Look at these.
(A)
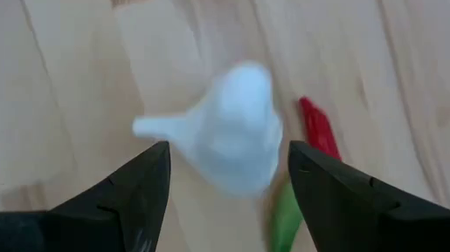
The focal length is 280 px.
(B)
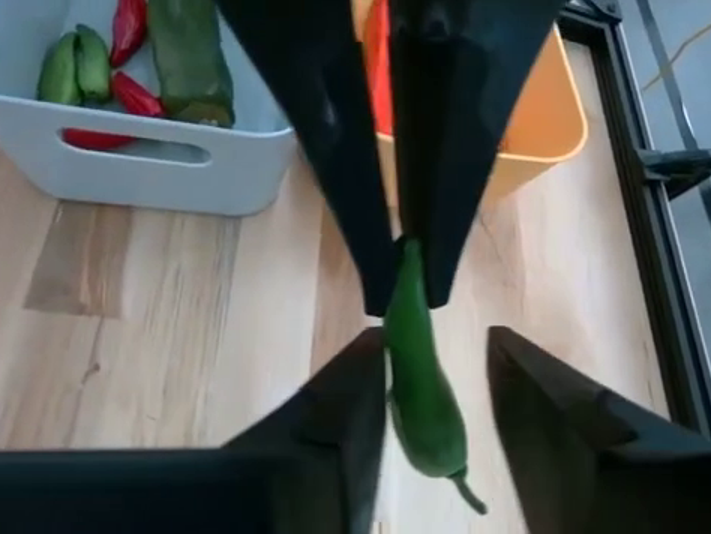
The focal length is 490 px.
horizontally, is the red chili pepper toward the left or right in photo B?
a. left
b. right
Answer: a
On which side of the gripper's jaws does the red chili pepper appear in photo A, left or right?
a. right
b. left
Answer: a
